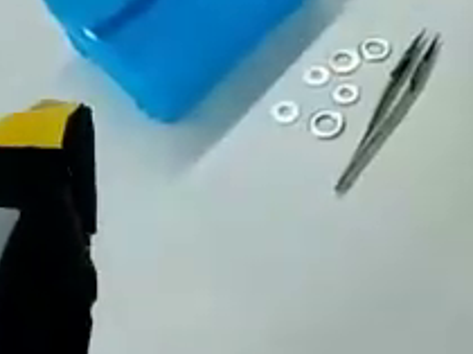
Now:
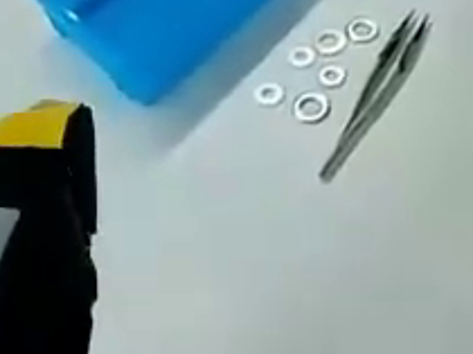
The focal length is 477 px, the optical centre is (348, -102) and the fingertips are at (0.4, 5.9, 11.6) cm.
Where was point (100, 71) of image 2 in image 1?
[120, 89]
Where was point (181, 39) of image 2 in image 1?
[199, 58]
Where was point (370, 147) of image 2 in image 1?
[384, 162]
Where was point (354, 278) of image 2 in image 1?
[367, 287]
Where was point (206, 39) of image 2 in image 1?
[223, 58]
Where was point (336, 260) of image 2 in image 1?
[350, 269]
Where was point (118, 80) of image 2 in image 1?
[138, 98]
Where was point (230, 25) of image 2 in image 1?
[247, 46]
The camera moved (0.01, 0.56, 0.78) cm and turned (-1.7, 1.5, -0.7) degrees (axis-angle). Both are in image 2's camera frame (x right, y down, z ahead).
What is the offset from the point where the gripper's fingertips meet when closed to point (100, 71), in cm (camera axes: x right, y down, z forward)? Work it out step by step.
Same point in image 1: (120, 89)
Lens distortion: too large to triangulate
Depth ≈ 24.3 cm
Right of the camera ≈ -14.8 cm
Down from the camera ≈ 10.3 cm
Offset = (right, down, depth) − fingertips = (-14.8, 10.3, 24.3) − (0.4, 5.9, 11.6) = (-15.2, 4.4, 12.7) cm
Between the fingers? no
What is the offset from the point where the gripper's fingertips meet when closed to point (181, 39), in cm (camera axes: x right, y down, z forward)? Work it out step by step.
Same point in image 1: (199, 58)
Lens distortion: too large to triangulate
Depth ≈ 23.5 cm
Right of the camera ≈ -8.9 cm
Down from the camera ≈ 7.5 cm
Offset = (right, down, depth) − fingertips = (-8.9, 7.5, 23.5) − (0.4, 5.9, 11.6) = (-9.3, 1.6, 11.9) cm
Between the fingers? no
